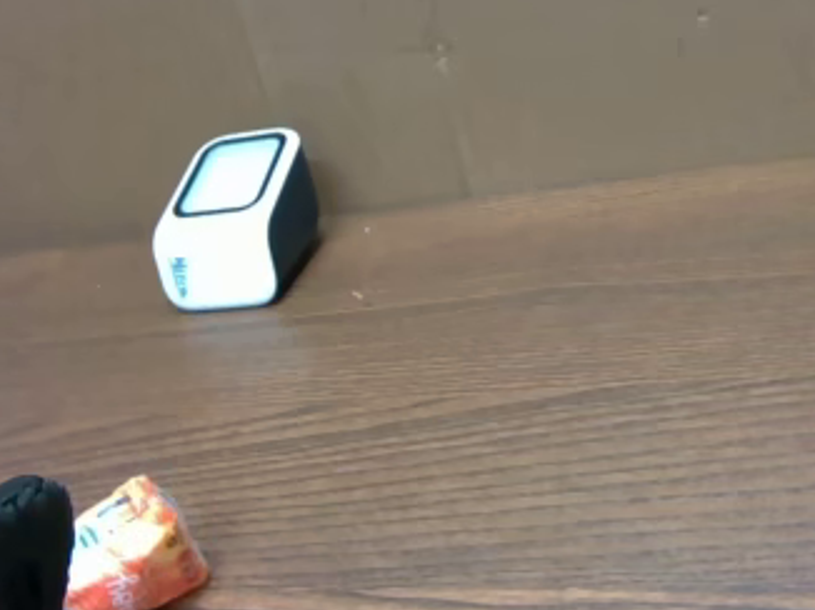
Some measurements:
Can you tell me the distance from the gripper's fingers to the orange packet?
10.9 in.
